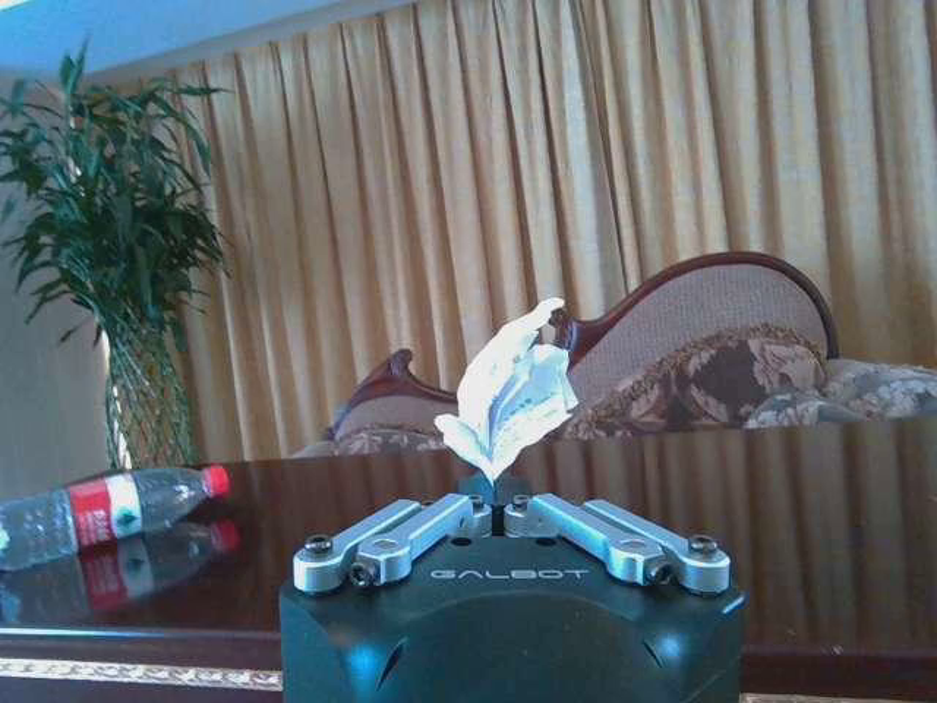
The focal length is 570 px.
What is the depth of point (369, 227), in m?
2.605
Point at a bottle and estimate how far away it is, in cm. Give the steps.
Position in the image: (44, 527)
Edge pixels: (102, 479), (117, 537)
Size in pixels = sqrt((117 - 102)^2 + (537 - 479)^2) = 60 px
True size ≈ 5.8 cm
Distance = focal length * true size / size in pixels = 570 * 5.8 / 60 = 55.1 cm
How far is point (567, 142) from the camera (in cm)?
231.5
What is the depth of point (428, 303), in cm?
258.0
